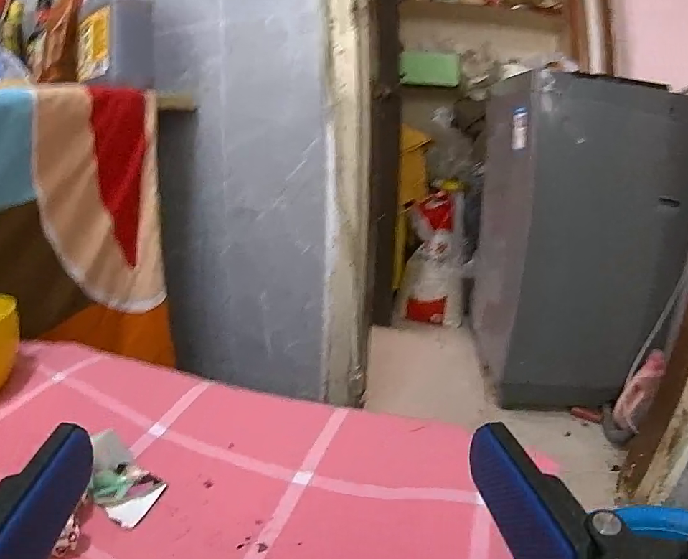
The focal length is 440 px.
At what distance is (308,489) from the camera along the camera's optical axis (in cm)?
22.4

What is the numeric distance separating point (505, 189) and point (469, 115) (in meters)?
0.418

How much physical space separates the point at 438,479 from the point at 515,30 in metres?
1.941

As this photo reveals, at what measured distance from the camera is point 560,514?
0.071 m

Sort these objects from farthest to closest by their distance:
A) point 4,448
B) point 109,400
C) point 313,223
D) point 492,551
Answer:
point 313,223 → point 109,400 → point 4,448 → point 492,551

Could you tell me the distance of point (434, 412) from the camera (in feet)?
3.576

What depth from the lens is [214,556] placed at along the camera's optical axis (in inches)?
6.87

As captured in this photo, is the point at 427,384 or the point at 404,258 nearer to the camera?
the point at 427,384

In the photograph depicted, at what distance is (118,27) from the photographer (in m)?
0.429

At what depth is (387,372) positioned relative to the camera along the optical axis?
1279 millimetres

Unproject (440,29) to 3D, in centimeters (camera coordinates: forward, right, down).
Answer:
(163.1, 44.6, -105.4)

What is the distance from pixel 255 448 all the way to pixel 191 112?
54.1 centimetres

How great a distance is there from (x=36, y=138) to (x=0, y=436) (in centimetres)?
27.4

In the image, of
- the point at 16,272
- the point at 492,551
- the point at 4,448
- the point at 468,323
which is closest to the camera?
the point at 492,551

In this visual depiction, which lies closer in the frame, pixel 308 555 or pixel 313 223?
pixel 308 555

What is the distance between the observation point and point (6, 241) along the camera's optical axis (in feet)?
1.084

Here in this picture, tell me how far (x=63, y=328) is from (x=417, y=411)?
0.888 meters

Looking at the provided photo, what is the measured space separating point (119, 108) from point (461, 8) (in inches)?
65.24

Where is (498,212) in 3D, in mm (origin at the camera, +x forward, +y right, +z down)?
(1193, 442, -190)

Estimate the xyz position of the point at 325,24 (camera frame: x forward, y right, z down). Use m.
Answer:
(0.547, -0.014, -0.360)

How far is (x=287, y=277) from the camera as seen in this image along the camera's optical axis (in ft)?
2.224

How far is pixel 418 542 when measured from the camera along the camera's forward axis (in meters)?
0.181

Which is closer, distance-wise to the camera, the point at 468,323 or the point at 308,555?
the point at 308,555
